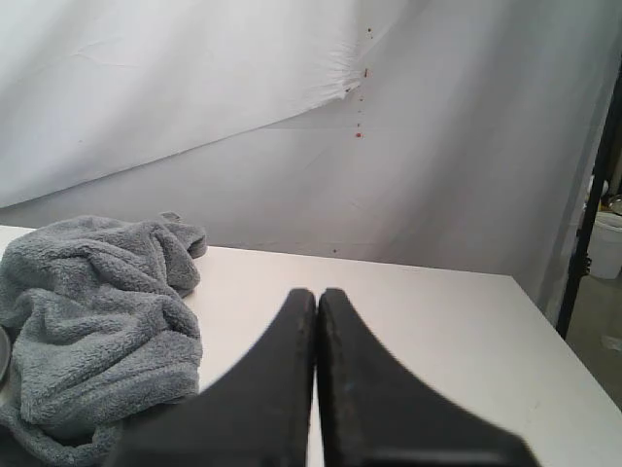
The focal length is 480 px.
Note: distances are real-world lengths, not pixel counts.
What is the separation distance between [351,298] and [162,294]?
0.26 metres

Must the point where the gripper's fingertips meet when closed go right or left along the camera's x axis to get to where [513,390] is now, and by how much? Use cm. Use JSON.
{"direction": "right", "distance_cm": 19.9}

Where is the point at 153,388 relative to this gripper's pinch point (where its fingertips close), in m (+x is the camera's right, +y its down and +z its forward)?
(-0.109, 0.085, 0.209)

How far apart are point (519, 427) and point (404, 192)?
2.109 feet

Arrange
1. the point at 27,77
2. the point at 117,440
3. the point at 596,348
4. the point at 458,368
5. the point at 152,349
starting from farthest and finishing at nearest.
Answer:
the point at 596,348
the point at 27,77
the point at 458,368
the point at 152,349
the point at 117,440

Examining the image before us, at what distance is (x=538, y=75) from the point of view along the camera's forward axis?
939mm

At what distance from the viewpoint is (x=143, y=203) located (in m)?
1.02

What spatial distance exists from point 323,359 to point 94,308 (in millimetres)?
373

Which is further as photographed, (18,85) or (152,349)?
(18,85)

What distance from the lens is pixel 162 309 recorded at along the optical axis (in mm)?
384

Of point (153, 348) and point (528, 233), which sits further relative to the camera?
point (528, 233)

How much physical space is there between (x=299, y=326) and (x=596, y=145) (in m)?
1.05

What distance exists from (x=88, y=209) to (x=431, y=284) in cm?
73.0

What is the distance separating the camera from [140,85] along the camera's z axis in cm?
94.8

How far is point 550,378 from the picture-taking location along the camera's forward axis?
0.50 meters

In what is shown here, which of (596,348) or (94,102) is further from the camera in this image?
(596,348)

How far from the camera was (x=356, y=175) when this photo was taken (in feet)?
3.34

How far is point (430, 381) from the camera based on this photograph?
1.555ft

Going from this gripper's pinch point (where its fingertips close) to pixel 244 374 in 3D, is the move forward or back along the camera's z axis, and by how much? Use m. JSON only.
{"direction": "back", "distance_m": 0.044}

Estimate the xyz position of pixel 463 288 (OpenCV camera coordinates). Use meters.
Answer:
(0.215, 0.104, 0.676)

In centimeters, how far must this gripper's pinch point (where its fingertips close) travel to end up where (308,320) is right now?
2.6

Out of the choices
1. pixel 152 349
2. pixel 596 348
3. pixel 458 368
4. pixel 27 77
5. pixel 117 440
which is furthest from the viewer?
pixel 596 348

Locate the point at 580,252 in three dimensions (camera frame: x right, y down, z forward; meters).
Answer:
(0.537, 0.075, 0.959)

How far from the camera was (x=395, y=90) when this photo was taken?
96.6cm

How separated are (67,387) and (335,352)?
0.31 metres

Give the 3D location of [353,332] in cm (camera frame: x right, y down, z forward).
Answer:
(0.8, 2.3, 9.2)

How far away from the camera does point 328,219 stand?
1.05 m
